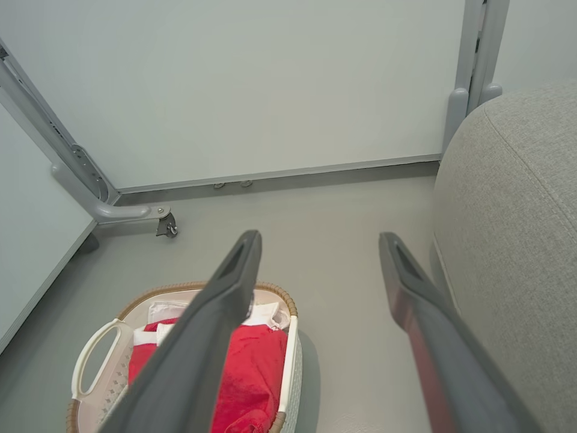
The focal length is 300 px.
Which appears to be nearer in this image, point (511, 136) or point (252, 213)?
point (511, 136)

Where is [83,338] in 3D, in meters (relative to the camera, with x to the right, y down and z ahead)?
(-0.435, 0.260, 0.645)

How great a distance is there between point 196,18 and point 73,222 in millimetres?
560

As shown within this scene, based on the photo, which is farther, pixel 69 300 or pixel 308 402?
pixel 69 300

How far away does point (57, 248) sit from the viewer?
0.71 metres

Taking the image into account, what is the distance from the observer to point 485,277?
0.933ft

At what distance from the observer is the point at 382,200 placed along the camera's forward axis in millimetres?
727

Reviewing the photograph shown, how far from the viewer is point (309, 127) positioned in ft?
2.27

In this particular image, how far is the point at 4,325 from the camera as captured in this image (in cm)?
59.0

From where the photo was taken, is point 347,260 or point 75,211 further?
point 75,211

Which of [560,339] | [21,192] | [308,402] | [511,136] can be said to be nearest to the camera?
[560,339]

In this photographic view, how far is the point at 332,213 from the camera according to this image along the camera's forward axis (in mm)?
734

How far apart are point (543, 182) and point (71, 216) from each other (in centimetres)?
90.6

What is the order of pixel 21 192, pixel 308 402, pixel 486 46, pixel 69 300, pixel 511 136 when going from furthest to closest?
1. pixel 69 300
2. pixel 21 192
3. pixel 486 46
4. pixel 308 402
5. pixel 511 136

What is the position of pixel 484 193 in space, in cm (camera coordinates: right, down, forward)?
(20.9, -2.4, 29.9)

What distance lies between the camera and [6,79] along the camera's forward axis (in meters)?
0.64

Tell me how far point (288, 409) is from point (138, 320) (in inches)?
11.49

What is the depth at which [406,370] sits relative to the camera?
17.55 inches

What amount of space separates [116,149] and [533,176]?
889 mm

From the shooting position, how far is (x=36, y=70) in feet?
2.22

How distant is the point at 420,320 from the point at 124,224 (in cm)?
99.4

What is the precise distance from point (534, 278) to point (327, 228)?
0.49 m

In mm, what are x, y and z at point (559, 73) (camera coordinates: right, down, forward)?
(539, -285, 532)
